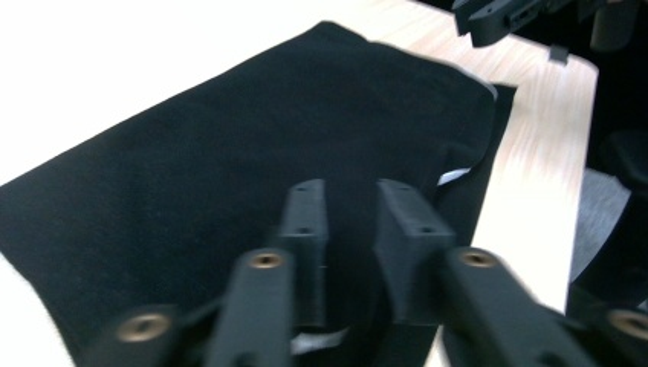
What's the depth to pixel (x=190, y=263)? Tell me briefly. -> In this image, the depth of pixel (x=190, y=263) is roughly 16.0 cm.
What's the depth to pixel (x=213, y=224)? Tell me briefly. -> In this image, the depth of pixel (x=213, y=224) is roughly 17.5 cm.
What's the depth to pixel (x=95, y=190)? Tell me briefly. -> In this image, the depth of pixel (x=95, y=190) is roughly 17.8 cm.
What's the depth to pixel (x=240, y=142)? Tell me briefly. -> In this image, the depth of pixel (x=240, y=142) is roughly 22.3 cm.
